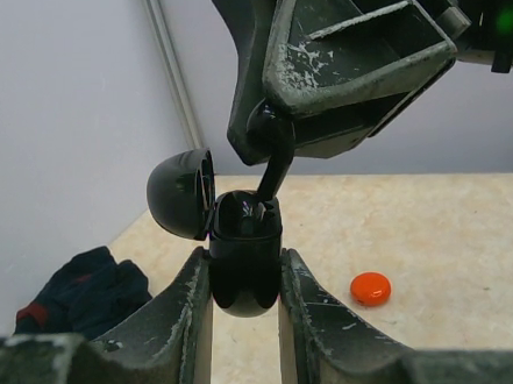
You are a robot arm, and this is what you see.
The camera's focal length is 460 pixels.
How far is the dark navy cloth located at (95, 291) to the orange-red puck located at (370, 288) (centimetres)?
Roughly 35.7 cm.
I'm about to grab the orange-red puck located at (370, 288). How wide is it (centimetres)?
Roughly 4.8 cm.
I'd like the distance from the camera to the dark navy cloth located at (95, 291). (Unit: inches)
Roughly 23.9 in.
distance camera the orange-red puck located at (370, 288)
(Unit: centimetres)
Roughly 55.1 cm.
